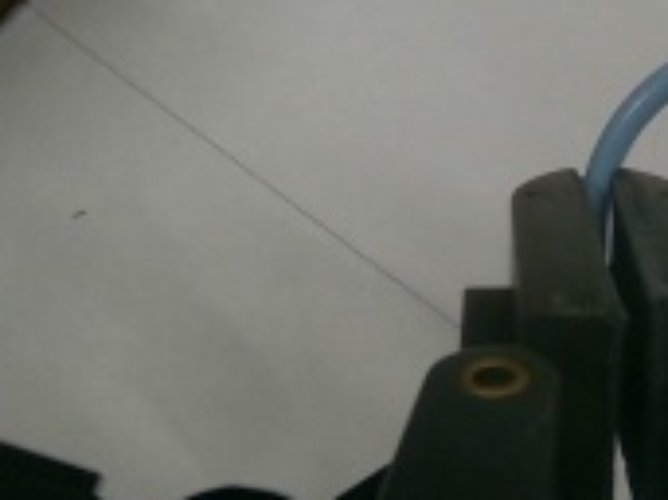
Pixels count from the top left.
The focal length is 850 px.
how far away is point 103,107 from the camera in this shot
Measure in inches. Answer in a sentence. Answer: Seen from the camera, point 103,107 lies at a depth of 10.0 inches.
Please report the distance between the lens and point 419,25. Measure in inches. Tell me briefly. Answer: The z-distance from the camera to point 419,25 is 9.4 inches.
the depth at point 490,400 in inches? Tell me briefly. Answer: Judging by eye, point 490,400 is 2.7 inches from the camera.
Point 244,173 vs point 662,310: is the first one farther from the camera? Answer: yes
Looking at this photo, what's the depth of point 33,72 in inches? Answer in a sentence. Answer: Seen from the camera, point 33,72 lies at a depth of 10.4 inches.
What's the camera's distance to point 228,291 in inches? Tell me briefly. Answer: From the lens, point 228,291 is about 8.8 inches away.
